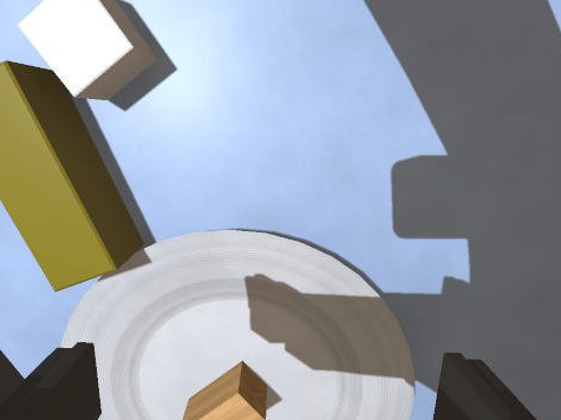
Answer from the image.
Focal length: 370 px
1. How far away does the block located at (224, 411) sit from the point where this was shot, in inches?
9.5
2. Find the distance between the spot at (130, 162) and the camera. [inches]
9.5
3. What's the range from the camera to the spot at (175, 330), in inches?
10.5
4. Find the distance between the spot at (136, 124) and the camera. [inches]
9.3
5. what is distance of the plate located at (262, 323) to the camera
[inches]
10.5
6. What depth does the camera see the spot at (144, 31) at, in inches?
8.8
